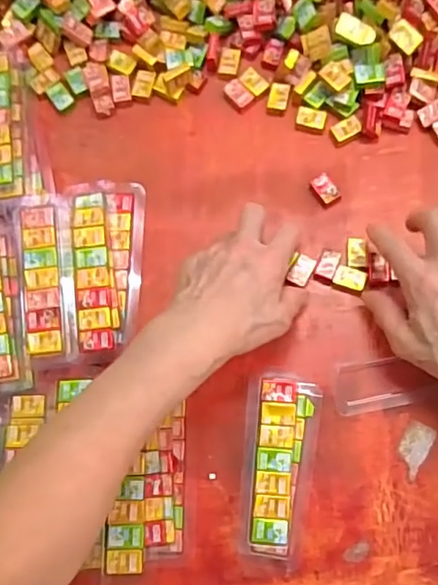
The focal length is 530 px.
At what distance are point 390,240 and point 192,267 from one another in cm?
14.8

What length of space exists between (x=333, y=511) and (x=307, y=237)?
22.6cm

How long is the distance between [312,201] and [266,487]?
244mm

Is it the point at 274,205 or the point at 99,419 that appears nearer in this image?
the point at 99,419

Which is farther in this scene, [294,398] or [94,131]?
[94,131]

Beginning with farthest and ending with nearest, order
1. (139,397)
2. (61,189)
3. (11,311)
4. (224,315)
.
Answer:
(61,189), (11,311), (224,315), (139,397)

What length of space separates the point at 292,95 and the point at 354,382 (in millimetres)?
257

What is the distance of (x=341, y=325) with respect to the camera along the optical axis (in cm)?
43.2

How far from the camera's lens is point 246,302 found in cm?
36.3

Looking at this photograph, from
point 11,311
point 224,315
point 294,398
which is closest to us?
point 224,315

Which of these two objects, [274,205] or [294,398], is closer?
[294,398]

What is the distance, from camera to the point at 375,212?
463 millimetres

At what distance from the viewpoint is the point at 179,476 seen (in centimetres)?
39.5

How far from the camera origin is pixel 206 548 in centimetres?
38.3

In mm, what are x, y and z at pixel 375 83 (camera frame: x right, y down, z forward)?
(136, -174, 483)

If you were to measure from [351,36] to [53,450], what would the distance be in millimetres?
413

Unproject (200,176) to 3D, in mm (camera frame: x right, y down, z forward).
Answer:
(-15, -98, 493)

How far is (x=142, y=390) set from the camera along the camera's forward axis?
318 mm

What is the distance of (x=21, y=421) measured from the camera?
0.404 meters

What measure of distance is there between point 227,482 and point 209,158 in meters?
0.282

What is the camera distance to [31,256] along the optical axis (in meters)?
0.442

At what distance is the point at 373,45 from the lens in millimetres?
487

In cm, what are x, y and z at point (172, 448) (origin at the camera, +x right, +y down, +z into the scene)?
(-3.6, 12.1, 39.8)
